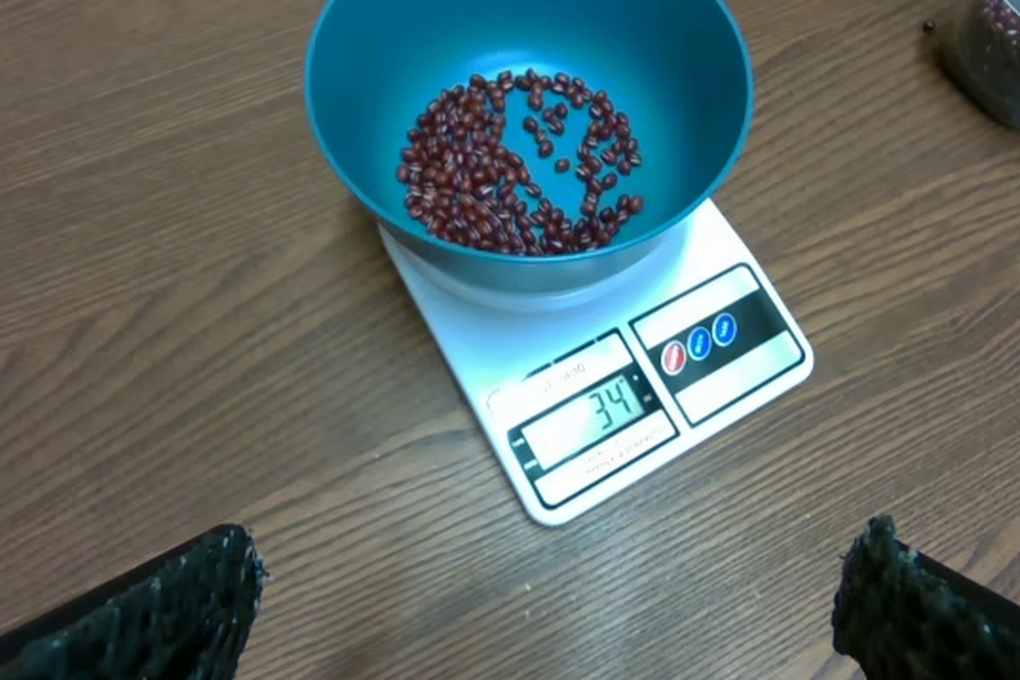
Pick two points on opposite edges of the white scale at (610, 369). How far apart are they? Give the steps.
True size ≈ 15.1 cm
Opposite edges: (460, 383), (738, 235)
Apparent size = √((738 - 460)² + (383 - 235)²) = 315 px
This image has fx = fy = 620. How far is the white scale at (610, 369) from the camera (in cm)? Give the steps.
Distance = focal length × true size / apparent size = 620 × 15.1 / 315 = 29.7 cm
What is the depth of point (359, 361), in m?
0.290
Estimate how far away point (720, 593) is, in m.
0.262
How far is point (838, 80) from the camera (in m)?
0.370
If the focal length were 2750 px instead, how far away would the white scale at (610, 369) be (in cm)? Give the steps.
Distance = focal length × true size / apparent size = 2750 × 15.1 / 315 = 131.8 cm
